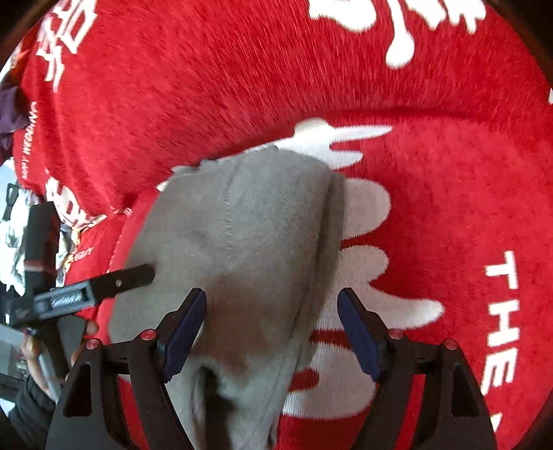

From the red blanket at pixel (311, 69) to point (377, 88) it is 6 cm.
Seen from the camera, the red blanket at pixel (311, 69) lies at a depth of 14 cm.
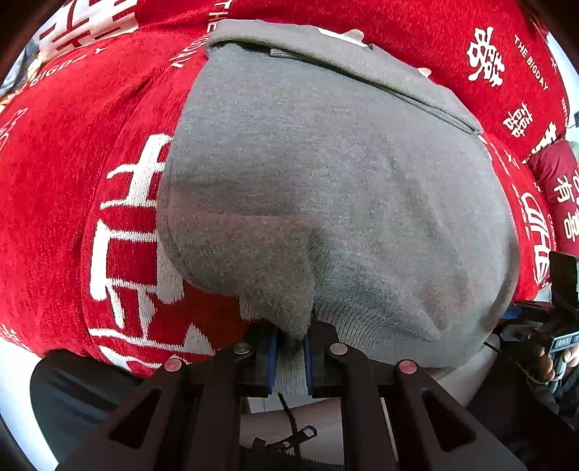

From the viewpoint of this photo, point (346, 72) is 17 cm away.
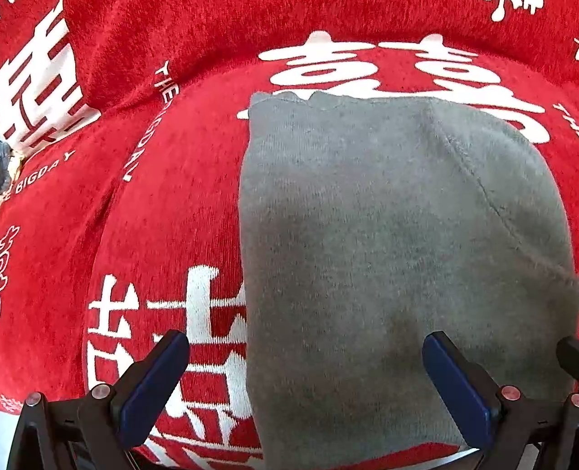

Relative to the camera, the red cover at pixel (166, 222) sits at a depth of 23 cm.
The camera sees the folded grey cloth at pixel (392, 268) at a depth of 13 cm.
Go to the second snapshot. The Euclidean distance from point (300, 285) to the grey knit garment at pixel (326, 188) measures 7 cm.
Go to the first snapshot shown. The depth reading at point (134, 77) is 15 cm.
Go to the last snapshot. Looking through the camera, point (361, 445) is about 11 cm away.
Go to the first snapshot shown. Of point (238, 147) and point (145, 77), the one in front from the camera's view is point (145, 77).
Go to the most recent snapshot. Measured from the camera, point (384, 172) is 16 cm away.
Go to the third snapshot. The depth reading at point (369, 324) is 12 cm.
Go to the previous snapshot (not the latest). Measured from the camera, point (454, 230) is 16 cm away.
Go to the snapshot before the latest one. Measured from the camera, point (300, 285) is 9 cm away.
